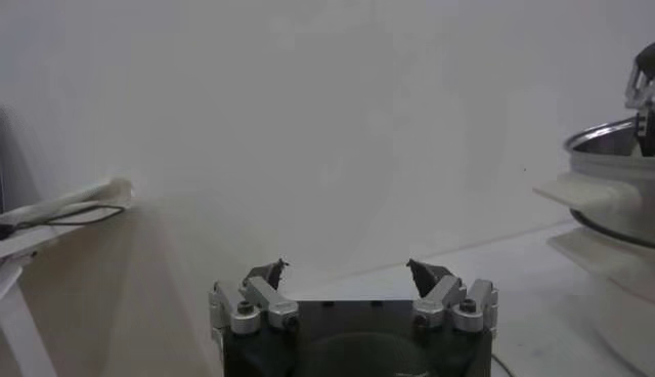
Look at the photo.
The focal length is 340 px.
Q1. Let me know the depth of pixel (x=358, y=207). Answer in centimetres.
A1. 67.3cm

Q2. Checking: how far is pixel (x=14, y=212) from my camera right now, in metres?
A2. 0.576m

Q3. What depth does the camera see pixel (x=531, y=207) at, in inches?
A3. 26.8in

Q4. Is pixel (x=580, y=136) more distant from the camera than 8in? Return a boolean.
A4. True

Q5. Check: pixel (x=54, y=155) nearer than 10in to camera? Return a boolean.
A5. False

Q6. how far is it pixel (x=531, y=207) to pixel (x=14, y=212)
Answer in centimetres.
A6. 96.2cm

